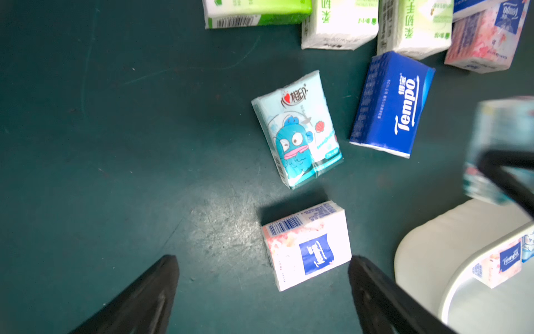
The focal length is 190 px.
the dark blue Tempo packet at [392, 104] position wrt fingertips: Right by 10.5 centimeters, up by 5.9 centimeters and forward by 9.4 centimeters.
fingertip approach offset of the pink packet at [305, 246]: 4.9 centimeters.
side offset from the fingertips to the pink packet at [305, 246]: Right by 3.5 centimeters.
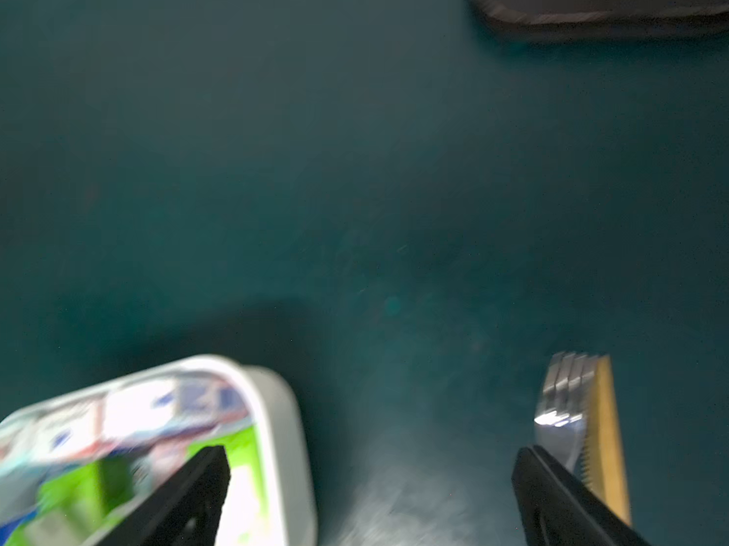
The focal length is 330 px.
fingertip approach offset of the gold knife at [605, 427]: 8.9 centimeters.
side offset from the fingertips to the box at [288, 427]: Left by 5.2 centimeters.
